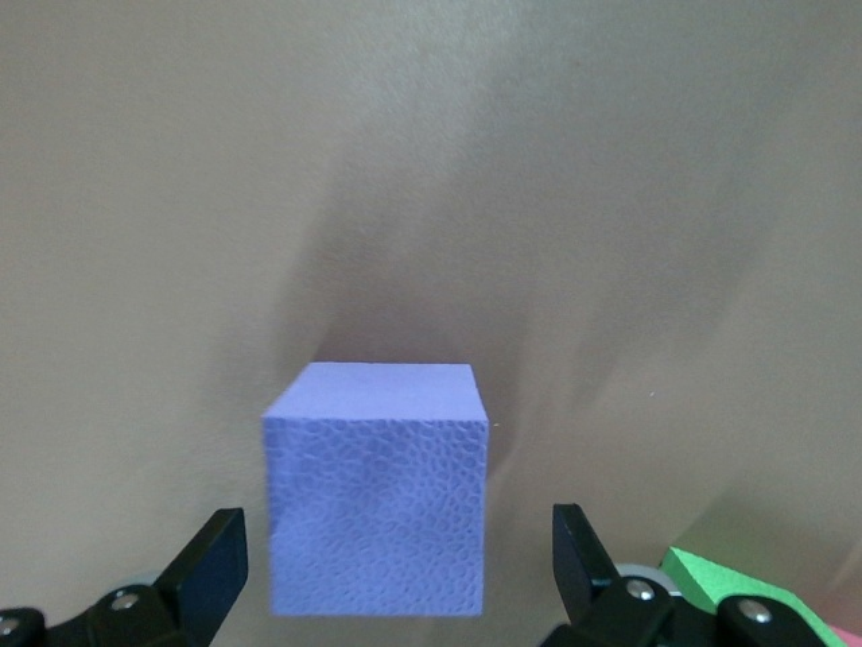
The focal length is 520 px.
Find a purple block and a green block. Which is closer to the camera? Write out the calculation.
Purple block: at (379, 445), depth ≈ 13.8 cm
Green block: at (705, 582), depth ≈ 19.3 cm
Compare the depths: 13.8 < 19.3
Closer to the camera: purple block
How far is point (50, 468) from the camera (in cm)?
20.1
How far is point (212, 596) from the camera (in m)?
0.126
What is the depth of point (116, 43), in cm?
17.3
